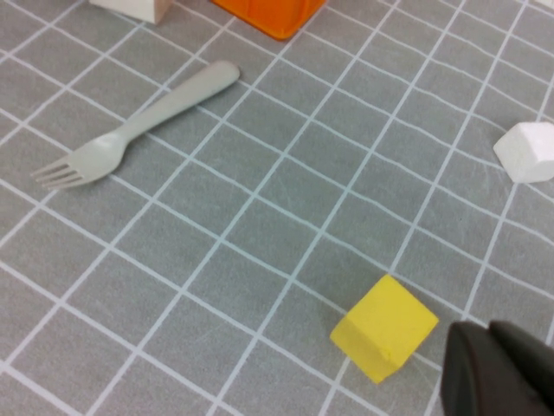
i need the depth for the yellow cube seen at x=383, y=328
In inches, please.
9.7 in from the camera.
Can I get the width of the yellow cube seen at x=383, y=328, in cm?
Something like 4.5 cm.
